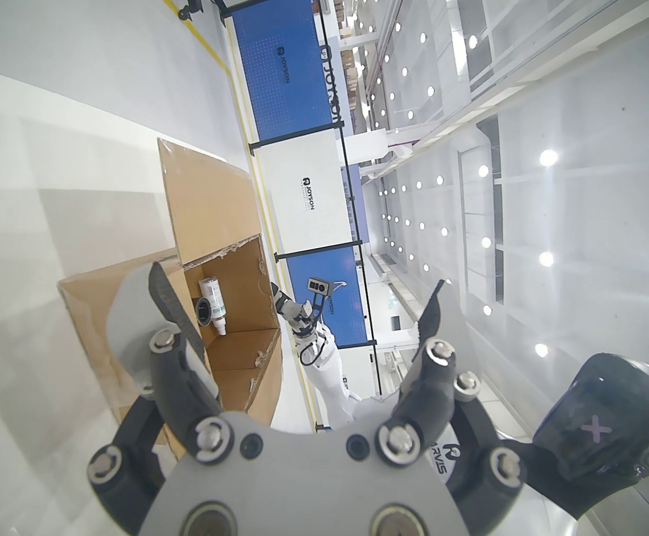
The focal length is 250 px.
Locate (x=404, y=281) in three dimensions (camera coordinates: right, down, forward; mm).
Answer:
(2343, 407, 7472)

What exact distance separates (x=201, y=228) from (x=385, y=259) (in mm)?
7844

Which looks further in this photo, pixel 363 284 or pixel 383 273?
pixel 383 273

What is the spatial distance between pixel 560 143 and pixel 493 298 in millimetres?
2928

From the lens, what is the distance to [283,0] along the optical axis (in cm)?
252.9

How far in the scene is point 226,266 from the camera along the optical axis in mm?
507

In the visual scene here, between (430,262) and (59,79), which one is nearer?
(59,79)

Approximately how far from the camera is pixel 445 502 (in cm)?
4.9

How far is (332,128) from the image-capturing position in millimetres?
2838

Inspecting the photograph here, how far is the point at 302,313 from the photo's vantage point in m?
0.579

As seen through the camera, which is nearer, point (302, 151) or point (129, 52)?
point (129, 52)

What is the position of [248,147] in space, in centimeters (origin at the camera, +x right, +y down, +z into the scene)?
(-91.5, -145.1, 292.9)

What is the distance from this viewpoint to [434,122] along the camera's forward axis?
525.2 cm

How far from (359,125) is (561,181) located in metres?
5.069

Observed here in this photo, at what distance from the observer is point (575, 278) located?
363.3 centimetres

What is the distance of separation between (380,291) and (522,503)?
679.3cm

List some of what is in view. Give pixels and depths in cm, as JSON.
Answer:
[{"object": "box", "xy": [208, 211], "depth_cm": 27.8}]

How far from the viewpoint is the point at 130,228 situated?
35.8cm
